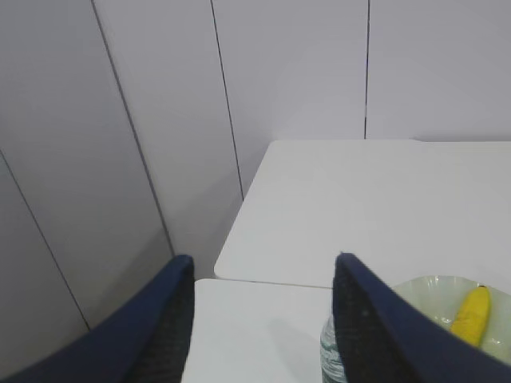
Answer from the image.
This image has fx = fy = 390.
> Say whether the bottle at pixel (332,370) is less than 900mm from the pincer tips.
yes
